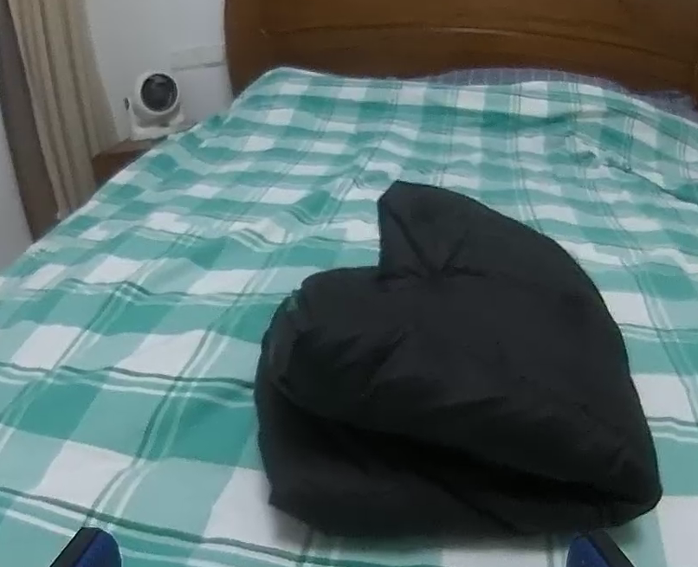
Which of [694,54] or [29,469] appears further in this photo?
[694,54]

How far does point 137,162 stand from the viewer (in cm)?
134.6

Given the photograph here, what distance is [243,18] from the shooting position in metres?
1.823

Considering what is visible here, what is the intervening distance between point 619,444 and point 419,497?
0.143 metres

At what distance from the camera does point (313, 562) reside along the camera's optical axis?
0.341 metres

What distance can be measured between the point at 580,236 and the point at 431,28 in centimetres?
118.6

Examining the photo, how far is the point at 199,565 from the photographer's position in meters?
0.335

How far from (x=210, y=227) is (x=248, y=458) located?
20.43 inches

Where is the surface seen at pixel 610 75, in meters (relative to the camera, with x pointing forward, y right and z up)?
(1.614, 0.896, 0.762)

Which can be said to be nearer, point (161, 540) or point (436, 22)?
point (161, 540)

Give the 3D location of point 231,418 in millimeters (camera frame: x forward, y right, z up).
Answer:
(474, -109, -123)

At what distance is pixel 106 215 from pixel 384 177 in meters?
0.570

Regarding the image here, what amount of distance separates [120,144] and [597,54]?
6.097 feet

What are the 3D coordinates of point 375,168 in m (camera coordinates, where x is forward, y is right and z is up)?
(1.132, 0.056, 0.249)

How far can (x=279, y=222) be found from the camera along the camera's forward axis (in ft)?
2.867

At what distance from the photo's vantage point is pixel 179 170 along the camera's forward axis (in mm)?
1206

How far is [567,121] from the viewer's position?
54.40 inches

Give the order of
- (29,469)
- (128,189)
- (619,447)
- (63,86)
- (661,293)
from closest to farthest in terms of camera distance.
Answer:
(619,447) → (29,469) → (661,293) → (128,189) → (63,86)

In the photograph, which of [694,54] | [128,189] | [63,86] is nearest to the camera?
[128,189]

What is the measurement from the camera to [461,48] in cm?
169.7

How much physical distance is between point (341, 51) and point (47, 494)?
174.7cm

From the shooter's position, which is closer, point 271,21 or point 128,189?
point 128,189

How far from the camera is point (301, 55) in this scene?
6.004 feet
